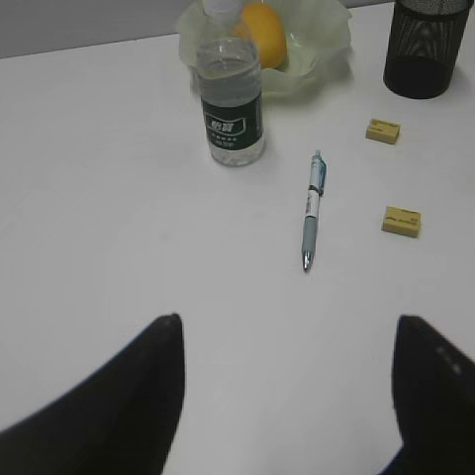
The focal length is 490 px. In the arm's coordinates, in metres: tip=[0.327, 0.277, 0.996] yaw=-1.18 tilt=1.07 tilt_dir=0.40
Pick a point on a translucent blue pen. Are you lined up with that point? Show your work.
Translucent blue pen: pixel (319, 167)
Where the gripper would land, going straight down: below the image
Offset right in the image ≈ 0.034 m
Offset up in the image ≈ 0.306 m
Image right, in the arm's axes = (cos(yaw), sin(yaw)) = (cos(-1.18), sin(-1.18)) = (0.381, -0.925)
Image up, in the arm's axes = (-sin(yaw), cos(yaw)) = (0.925, 0.381)
Move = offset right × image right + offset up × image up = 0.034 × (0.381, -0.925) + 0.306 × (0.925, 0.381) = (0.296, 0.085) m
Goal = tip + move = (0.327, 0.277) + (0.296, 0.085) = (0.623, 0.362) m
Length of the move = √(0.296² + 0.085²) = 0.308 m
Lined up (within 0.02 m)? 0.308 ≥ 0.02, so no
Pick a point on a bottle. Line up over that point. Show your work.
Bottle: pixel (229, 66)
Where the gripper would land, going straight down: below the image
Offset right in the image ≈ -0.048 m
Offset up in the image ≈ 0.319 m
Image right, in the arm's axes = (cos(yaw), sin(yaw)) = (cos(-1.18), sin(-1.18)) = (0.381, -0.925)
Image up, in the arm's axes = (-sin(yaw), cos(yaw)) = (0.925, 0.381)
Move = offset right × image right + offset up × image up = -0.048 × (0.381, -0.925) + 0.319 × (0.925, 0.381) = (0.277, 0.166) m
Goal = tip + move = (0.327, 0.277) + (0.277, 0.166) = (0.604, 0.443) m
Length of the move = √(0.277² + 0.166²) = 0.323 m
Lined up already (within 0.02 m)? 0.323 ≥ 0.02, so no
